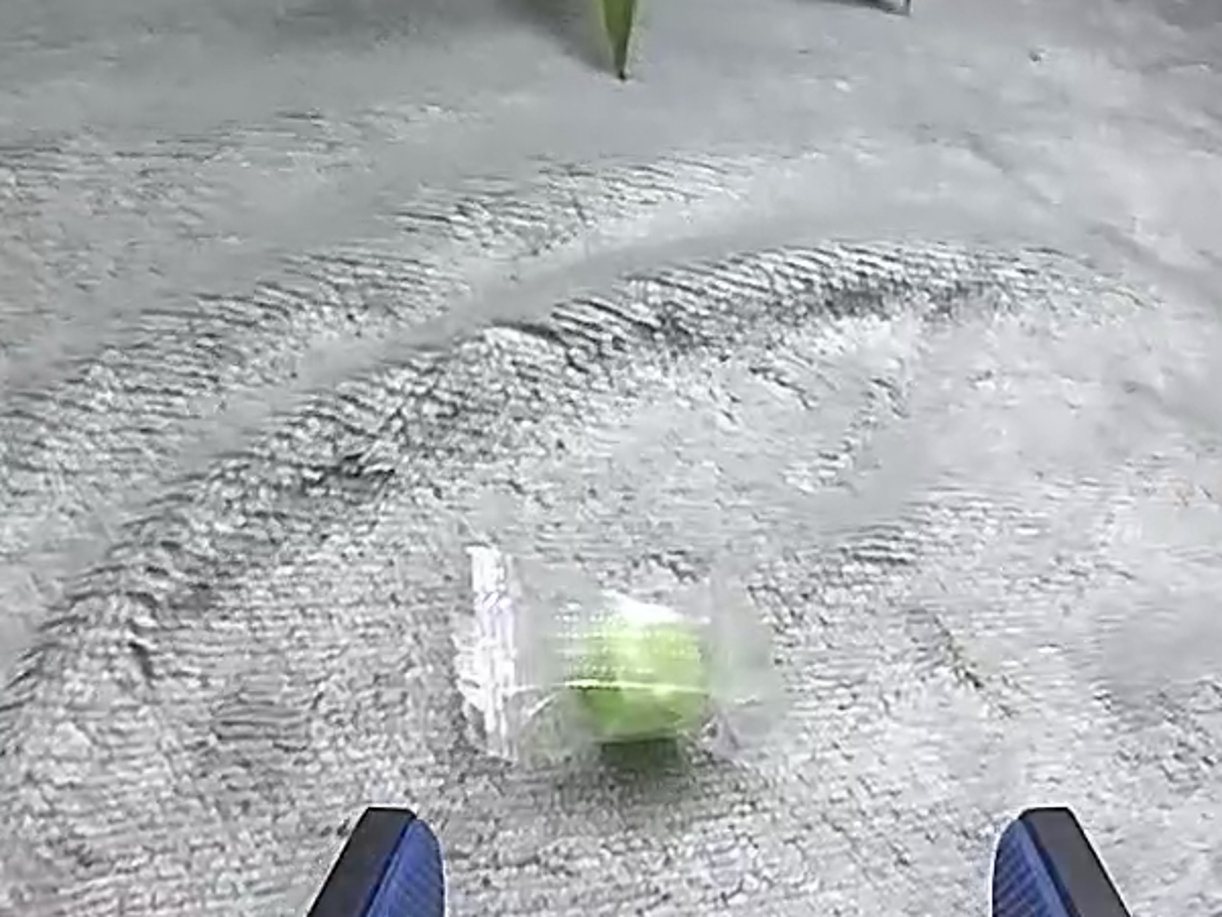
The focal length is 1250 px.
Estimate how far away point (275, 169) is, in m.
0.173
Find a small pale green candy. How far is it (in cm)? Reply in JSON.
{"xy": [645, 661], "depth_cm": 14.2}
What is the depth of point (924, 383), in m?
0.194
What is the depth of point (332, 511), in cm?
14.6
